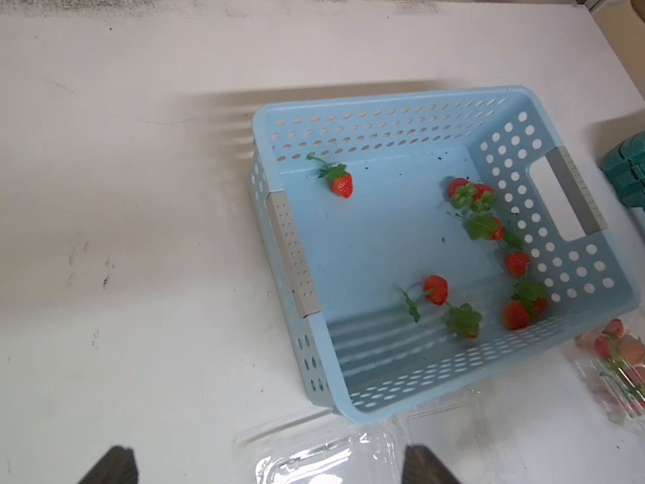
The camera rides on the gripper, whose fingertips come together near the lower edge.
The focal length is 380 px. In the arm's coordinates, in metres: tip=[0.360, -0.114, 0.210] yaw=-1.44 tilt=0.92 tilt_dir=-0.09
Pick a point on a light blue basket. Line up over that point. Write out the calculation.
Light blue basket: at (376, 107)
Going straight down, the gripper lands at: (192, 442)
Error right in the image ≈ 0.123 m
Error up in the image ≈ 0.238 m
Image right, in the arm's axes = (cos(yaw), sin(yaw)) = (cos(-1.44), sin(-1.44)) = (0.130, -0.991)
Image up, in the arm's axes = (-sin(yaw), cos(yaw)) = (0.991, 0.130)
Move = error right · image right + error up · image up = 0.123 · (0.130, -0.991) + 0.238 · (0.991, 0.130) = (0.252, -0.091) m
New position = tip + move = (0.360, -0.114) + (0.252, -0.091) = (0.612, -0.205) m
Length of the move = √(0.252² + (-0.091)²) = 0.268 m
Lined up already (within 0.02 m)? 0.268 ≥ 0.02, so no
